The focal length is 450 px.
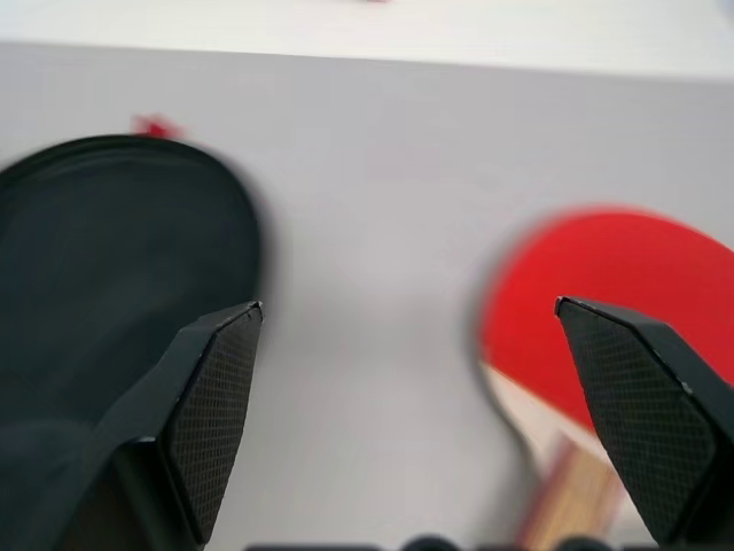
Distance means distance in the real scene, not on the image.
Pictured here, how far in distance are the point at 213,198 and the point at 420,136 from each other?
14.7 centimetres

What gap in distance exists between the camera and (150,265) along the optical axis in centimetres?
24.1

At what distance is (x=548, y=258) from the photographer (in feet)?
0.875

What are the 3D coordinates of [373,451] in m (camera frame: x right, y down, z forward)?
(0.006, 0.081, 0.207)

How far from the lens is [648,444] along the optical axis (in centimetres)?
7.3

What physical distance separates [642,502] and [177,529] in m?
0.074

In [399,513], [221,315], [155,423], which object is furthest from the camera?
[399,513]

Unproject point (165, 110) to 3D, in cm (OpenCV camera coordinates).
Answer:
(-13.3, -11.3, 30.7)

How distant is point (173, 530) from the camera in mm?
66

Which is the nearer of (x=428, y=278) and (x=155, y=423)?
(x=155, y=423)

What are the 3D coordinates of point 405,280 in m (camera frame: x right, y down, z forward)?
(0.025, 0.003, 0.254)

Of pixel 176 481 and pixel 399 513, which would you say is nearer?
pixel 176 481

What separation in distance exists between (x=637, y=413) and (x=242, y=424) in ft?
0.238

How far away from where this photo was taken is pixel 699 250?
0.275 metres

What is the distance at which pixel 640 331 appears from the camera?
78mm

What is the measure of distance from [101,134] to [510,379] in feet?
0.922

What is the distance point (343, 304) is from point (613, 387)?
0.169m

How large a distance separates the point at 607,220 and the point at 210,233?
241mm

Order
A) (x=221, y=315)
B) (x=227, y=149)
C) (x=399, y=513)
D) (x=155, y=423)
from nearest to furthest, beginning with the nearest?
(x=155, y=423), (x=221, y=315), (x=399, y=513), (x=227, y=149)

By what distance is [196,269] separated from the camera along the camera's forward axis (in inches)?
9.47

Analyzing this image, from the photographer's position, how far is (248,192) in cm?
27.0

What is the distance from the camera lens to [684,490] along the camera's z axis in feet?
0.213

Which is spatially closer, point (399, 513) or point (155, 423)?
point (155, 423)
